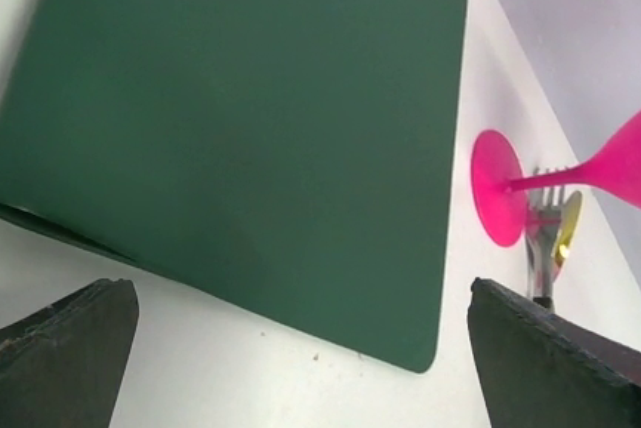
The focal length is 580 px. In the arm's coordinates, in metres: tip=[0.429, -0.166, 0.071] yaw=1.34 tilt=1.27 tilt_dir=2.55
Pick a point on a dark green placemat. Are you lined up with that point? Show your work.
Dark green placemat: at (225, 120)
Going straight down, the gripper lands at: (171, 305)
Error right in the image ≈ 0.012 m
Error up in the image ≈ 0.064 m
Image right, in the arm's axes = (cos(yaw), sin(yaw)) = (cos(1.34), sin(1.34)) = (0.229, 0.973)
Image up, in the arm's axes = (-sin(yaw), cos(yaw)) = (-0.973, 0.229)
Move = error right * image right + error up * image up = 0.012 * (0.229, 0.973) + 0.064 * (-0.973, 0.229) = (-0.060, 0.026) m
Target = tip + move = (0.429, -0.166) + (-0.060, 0.026) = (0.369, -0.140) m
Length of the move = sqrt((-0.060)^2 + 0.026^2) = 0.065 m
Lined up (within 0.02 m)? 0.065 >= 0.02, so no
